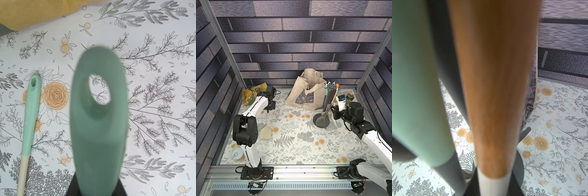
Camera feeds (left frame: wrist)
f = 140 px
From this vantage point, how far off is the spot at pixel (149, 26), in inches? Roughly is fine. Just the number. 7
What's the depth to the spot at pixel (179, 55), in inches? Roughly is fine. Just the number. 7
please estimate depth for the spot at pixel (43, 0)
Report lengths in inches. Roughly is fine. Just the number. 6
